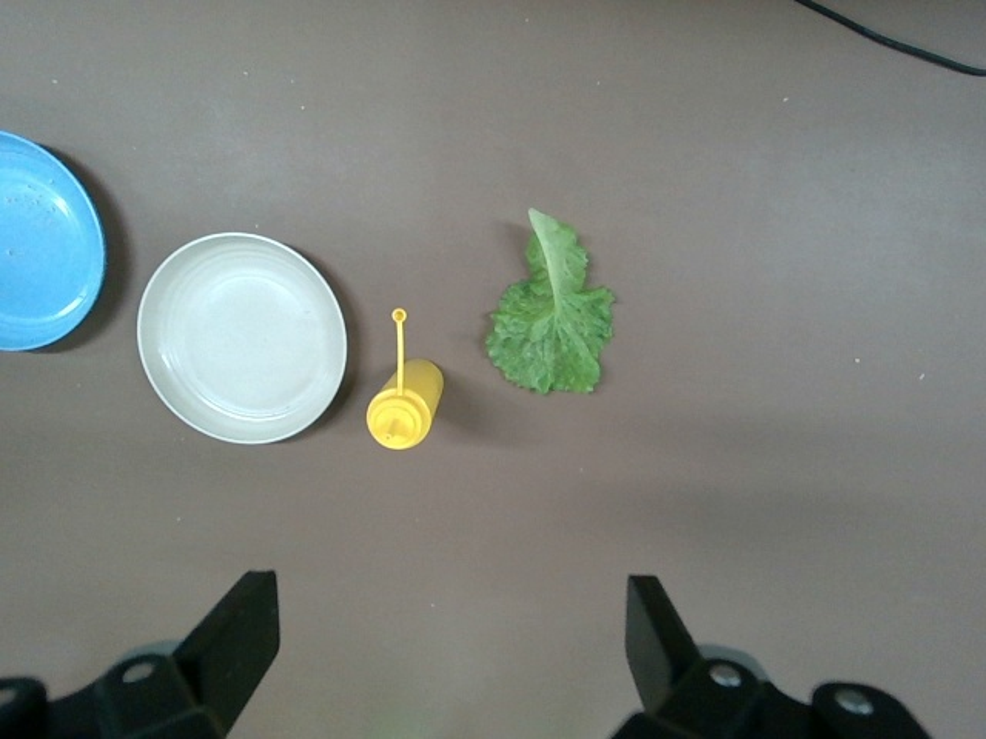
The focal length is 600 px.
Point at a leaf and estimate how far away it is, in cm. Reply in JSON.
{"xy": [552, 324], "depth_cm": 54.7}
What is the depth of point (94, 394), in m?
0.592
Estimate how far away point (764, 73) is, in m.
0.523
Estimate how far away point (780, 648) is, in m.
0.621
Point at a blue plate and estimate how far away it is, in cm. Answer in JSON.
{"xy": [53, 247], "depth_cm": 55.2}
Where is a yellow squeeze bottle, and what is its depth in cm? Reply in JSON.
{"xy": [402, 408], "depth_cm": 43.2}
